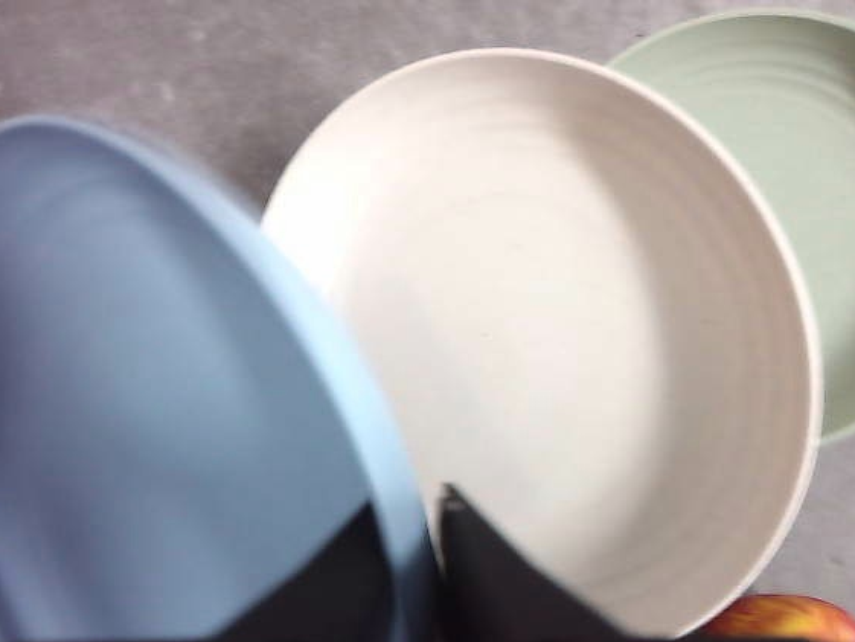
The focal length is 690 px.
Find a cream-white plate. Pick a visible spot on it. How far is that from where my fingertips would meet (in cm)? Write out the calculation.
Where the fingertips would meet: pixel (417, 506), depth ≈ 13.3 cm
Cream-white plate: pixel (564, 282), depth ≈ 22.8 cm
Forward = object depth - fingertip depth = 22.8 - 13.3 = 9.5 cm
Right of the fingertips ≈ 4.8 cm
Down from the fingertips ≈ -5.5 cm
Straight-line distance = sqrt(forward^2 + right^2 + down^2) = sqrt(9.5^2 + 4.8^2 + (-5.5)^2) = 12.0 cm
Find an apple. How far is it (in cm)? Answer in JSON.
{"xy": [758, 616], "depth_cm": 31.9}
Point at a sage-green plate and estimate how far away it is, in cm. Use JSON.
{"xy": [791, 87], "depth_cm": 30.9}
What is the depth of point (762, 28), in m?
0.296
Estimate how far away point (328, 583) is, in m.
0.094
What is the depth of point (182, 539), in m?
0.183
